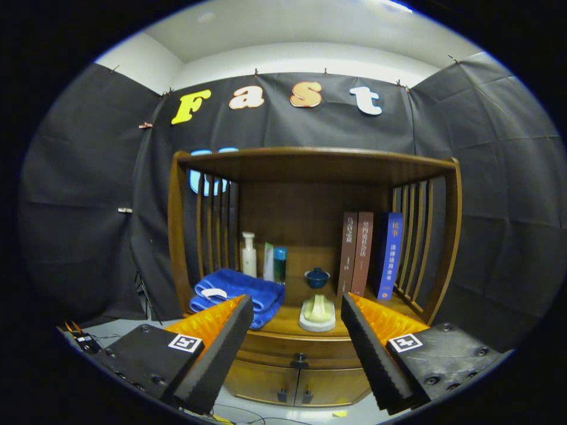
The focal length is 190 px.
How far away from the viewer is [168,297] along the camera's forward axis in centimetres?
110.7

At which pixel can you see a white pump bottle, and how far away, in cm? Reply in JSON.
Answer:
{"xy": [248, 254], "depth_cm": 55.1}

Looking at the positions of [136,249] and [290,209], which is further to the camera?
[136,249]

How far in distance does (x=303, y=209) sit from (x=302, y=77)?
3.824 ft

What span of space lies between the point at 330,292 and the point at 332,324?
0.625 feet

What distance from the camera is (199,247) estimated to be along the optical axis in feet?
1.425

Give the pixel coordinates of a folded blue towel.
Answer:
(238,291)

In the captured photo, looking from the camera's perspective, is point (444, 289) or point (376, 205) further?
point (376, 205)

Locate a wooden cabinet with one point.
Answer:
(307,171)

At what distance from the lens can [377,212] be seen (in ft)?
1.963

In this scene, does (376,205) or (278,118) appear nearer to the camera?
(376,205)

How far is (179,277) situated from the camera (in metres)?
0.339

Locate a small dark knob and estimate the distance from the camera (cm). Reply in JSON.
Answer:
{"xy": [300, 358], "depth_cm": 26.6}

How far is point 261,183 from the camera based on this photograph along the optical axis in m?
0.662

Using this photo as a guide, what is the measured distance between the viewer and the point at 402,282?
435 mm

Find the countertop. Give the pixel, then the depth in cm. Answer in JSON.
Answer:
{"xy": [286, 321], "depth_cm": 35.3}

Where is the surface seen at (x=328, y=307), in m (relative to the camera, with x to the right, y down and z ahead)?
(0.092, 0.230, 0.355)

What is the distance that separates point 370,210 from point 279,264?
0.360 meters

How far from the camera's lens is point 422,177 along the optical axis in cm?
35.8

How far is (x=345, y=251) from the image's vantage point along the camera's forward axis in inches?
18.14

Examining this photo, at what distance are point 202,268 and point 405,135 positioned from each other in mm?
1280

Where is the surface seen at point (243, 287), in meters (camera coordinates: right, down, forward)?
(-0.094, 0.195, 0.405)

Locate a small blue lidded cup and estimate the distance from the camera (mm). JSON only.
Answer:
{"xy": [317, 277], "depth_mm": 523}
